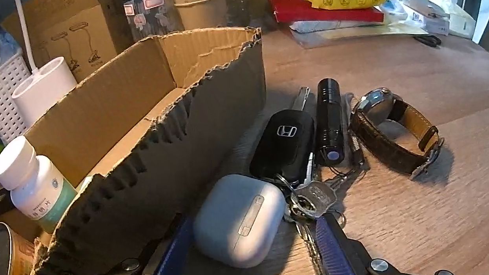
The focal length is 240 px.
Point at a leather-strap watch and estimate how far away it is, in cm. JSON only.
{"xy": [395, 128], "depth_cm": 18.1}
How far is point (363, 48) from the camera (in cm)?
28.8
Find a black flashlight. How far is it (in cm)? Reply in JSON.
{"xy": [331, 122], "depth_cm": 17.1}
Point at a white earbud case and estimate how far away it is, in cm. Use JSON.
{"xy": [240, 220], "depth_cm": 12.2}
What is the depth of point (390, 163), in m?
0.150
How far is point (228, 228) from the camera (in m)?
0.119
